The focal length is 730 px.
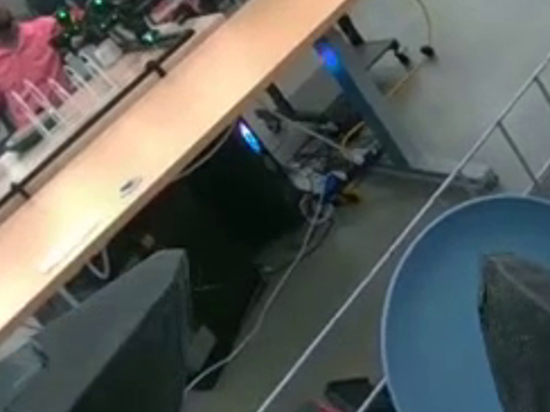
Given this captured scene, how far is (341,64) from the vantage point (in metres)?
2.323

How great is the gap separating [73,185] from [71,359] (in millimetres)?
2074

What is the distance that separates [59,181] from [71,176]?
46 millimetres

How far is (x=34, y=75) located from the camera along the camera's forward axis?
9.029ft

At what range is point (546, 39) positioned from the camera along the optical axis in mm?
2709

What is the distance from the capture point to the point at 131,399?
0.251 ft

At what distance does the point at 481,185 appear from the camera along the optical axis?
2255 mm

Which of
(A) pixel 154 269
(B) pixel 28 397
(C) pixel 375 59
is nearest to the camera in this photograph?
(B) pixel 28 397

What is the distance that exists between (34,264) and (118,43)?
1455mm

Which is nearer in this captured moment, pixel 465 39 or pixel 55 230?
pixel 55 230

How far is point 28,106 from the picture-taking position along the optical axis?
2650mm

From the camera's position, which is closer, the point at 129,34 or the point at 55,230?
the point at 55,230

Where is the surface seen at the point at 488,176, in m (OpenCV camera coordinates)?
(0.660, -0.093, 2.273)

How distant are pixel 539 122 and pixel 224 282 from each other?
1.156 meters

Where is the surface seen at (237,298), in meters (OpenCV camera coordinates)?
(-0.127, 0.307, 2.489)

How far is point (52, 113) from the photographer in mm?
2641

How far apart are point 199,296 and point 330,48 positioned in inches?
35.35

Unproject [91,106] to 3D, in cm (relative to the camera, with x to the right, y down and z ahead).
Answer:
(-63.9, -34.6, 251.4)

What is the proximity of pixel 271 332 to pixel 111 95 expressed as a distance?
0.964 m

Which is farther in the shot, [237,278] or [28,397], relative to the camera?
[237,278]

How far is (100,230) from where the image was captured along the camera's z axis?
1.690 metres

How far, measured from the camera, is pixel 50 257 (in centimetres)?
174.8

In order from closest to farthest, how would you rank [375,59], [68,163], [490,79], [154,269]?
[154,269] → [68,163] → [490,79] → [375,59]
